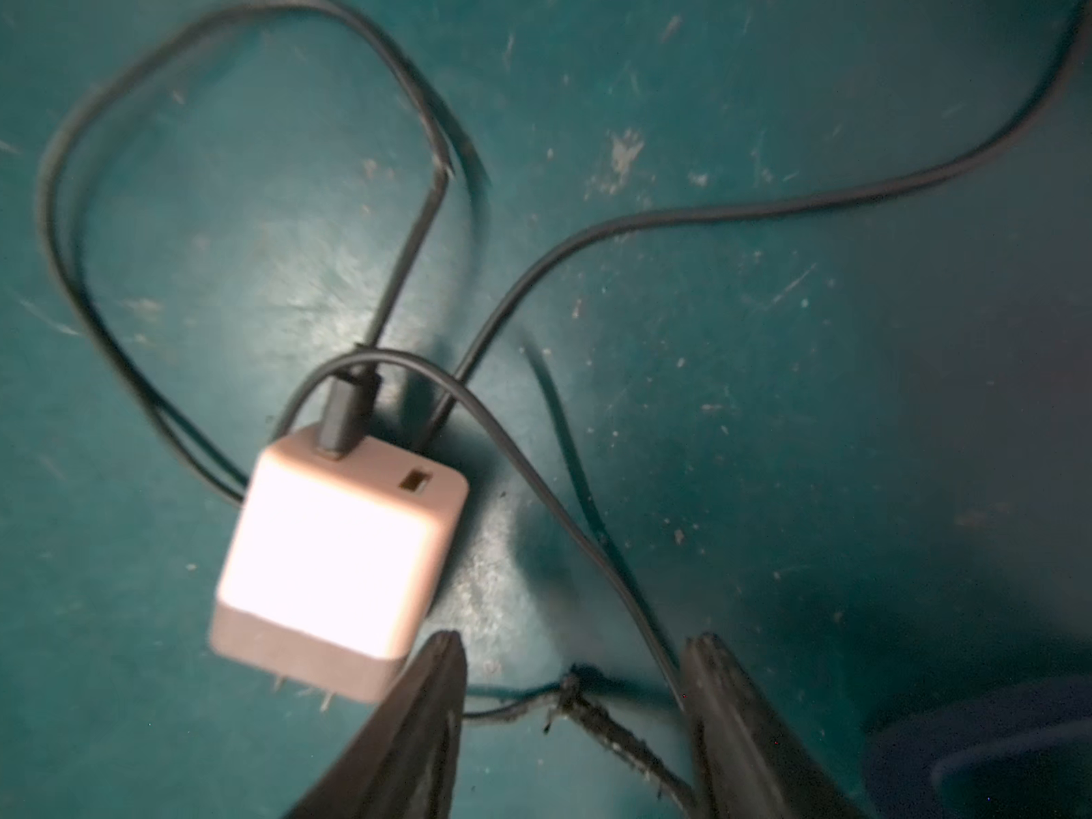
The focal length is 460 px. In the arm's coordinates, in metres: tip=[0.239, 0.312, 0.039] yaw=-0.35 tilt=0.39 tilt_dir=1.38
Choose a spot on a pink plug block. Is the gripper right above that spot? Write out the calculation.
Pink plug block: at (333, 553)
Spot straight below the gripper: (570, 597)
Offset right in the picture ≈ -0.049 m
Offset up in the picture ≈ 0.020 m
Picture right, in the arm's axes = (cos(yaw), sin(yaw)) = (cos(-0.35), sin(-0.35)) = (0.939, -0.343)
Picture up, in the arm's axes = (-sin(yaw), cos(yaw)) = (0.343, 0.939)
Move = offset right × picture right + offset up × picture up = -0.049 × (0.939, -0.343) + 0.020 × (0.343, 0.939) = (-0.039, 0.036) m
Target = tip + move = (0.239, 0.312) + (-0.039, 0.036) = (0.200, 0.348) m
Length of the move = √((-0.039)² + 0.036²) = 0.053 m
Lined up (within 0.02 m)? 0.053 ≥ 0.02, so no
